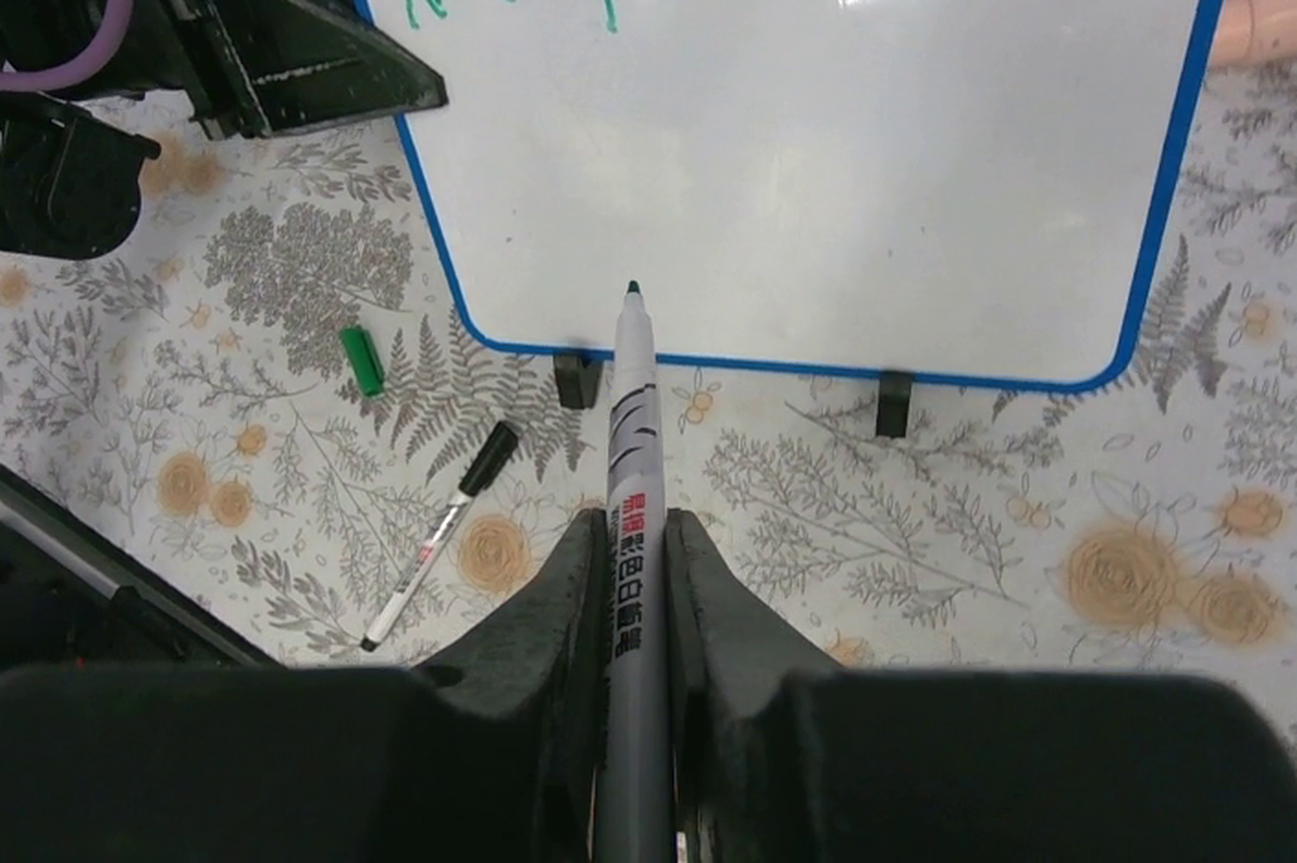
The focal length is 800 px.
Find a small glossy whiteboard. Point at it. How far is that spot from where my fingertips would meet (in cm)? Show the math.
Where the fingertips would meet: at (637, 529), depth ≈ 14.9 cm
Small glossy whiteboard: at (864, 160), depth ≈ 28.8 cm
Ahead = object depth - fingertip depth = 28.8 - 14.9 = 13.9 cm
Right of the fingertips ≈ 8.2 cm
Down from the fingertips ≈ -11.7 cm
Straight-line distance = sqrt(ahead^2 + right^2 + down^2) = sqrt(13.9^2 + 8.2^2 + (-11.7)^2) = 19.9 cm
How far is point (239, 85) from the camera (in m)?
0.33
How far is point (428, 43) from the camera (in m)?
0.32
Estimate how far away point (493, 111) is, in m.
0.33
